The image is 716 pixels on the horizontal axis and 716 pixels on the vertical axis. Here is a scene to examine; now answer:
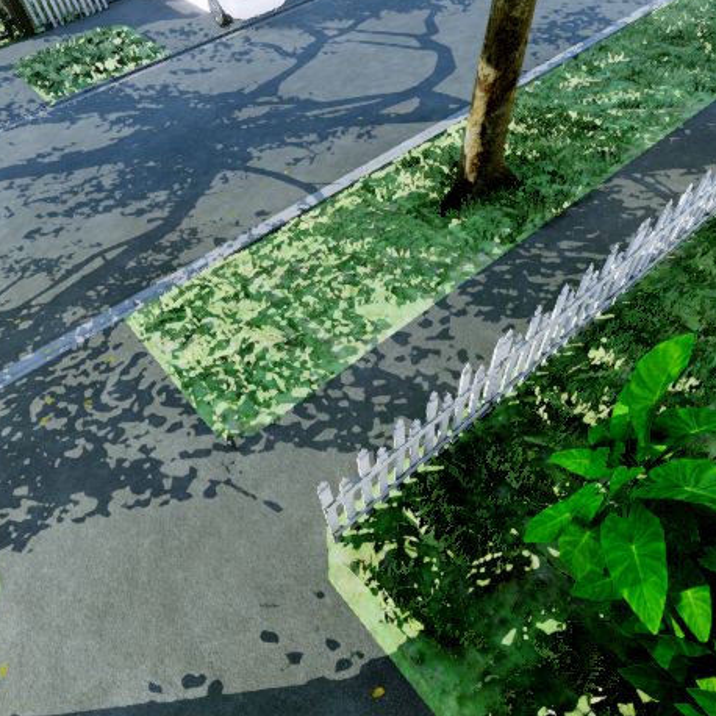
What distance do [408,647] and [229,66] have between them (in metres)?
11.8

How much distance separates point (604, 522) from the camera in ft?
7.85

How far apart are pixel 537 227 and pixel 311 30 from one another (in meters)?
8.57

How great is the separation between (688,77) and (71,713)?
39.8ft

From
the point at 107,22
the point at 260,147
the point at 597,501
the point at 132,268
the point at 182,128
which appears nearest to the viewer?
the point at 597,501

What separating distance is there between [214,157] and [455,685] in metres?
8.50

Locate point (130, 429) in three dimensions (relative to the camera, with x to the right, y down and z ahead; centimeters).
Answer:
(-248, 78, 532)

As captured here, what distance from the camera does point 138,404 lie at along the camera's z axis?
5.53 m

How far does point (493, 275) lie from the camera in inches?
250

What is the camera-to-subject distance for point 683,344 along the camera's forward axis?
234 cm

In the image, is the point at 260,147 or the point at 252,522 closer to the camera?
the point at 252,522

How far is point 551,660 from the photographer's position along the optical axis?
372cm

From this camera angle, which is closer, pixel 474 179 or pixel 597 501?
pixel 597 501

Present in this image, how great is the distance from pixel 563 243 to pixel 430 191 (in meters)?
2.08

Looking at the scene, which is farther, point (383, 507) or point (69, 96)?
point (69, 96)

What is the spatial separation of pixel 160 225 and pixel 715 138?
27.8ft

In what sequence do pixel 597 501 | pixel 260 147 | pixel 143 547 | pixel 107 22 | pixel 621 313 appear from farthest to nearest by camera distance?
pixel 107 22, pixel 260 147, pixel 621 313, pixel 143 547, pixel 597 501

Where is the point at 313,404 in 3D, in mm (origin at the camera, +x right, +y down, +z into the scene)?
(-487, 500, 5337)

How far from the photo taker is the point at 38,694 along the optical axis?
3.81 meters

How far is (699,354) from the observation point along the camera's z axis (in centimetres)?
527

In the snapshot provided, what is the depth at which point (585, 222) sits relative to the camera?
6836 millimetres

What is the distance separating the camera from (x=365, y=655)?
383 cm

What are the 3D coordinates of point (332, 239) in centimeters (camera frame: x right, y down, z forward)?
(-38, -167, 713)
